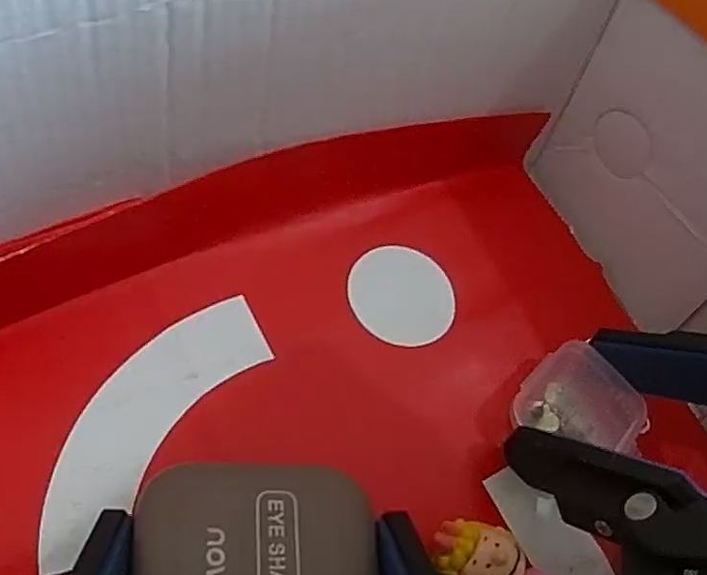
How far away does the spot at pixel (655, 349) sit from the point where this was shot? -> 145 mm
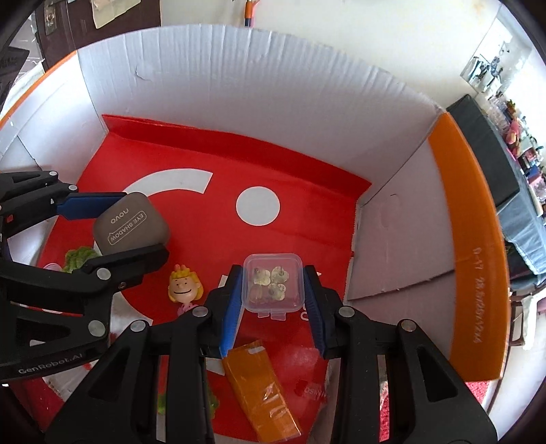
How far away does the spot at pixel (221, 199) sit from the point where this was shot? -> 135 mm
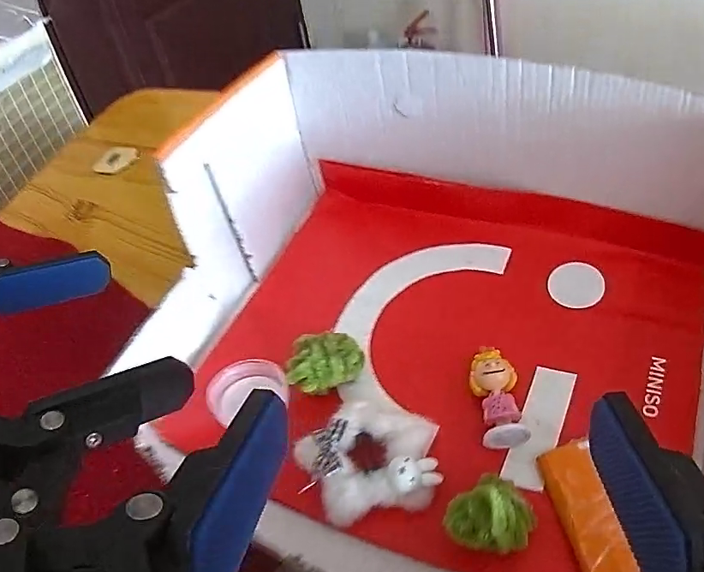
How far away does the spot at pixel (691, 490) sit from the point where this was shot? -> 72 mm
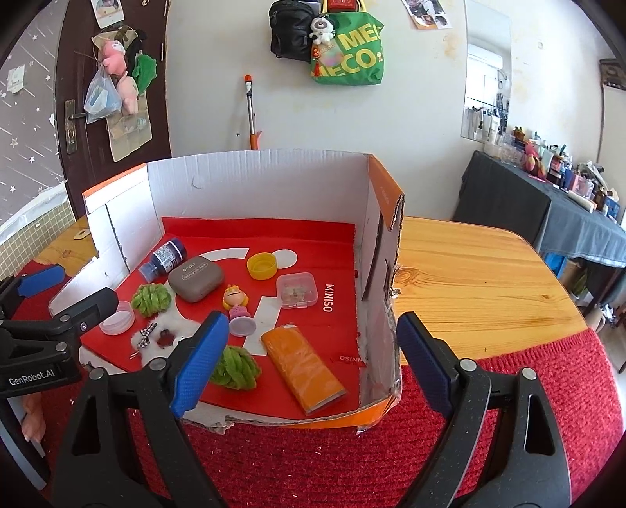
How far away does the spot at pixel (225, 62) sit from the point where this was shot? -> 786 mm
